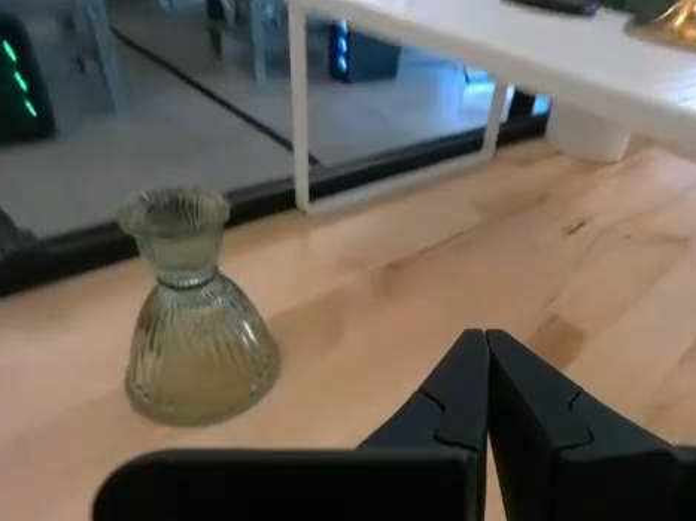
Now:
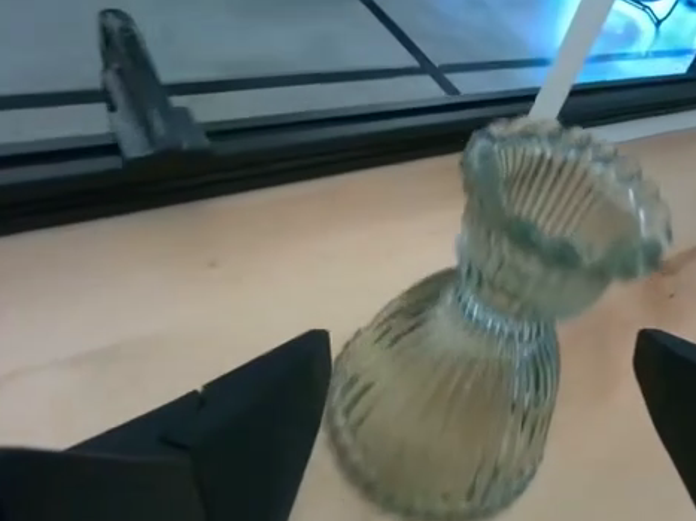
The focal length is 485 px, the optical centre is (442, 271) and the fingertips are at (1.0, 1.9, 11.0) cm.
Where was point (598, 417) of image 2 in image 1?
[330, 350]
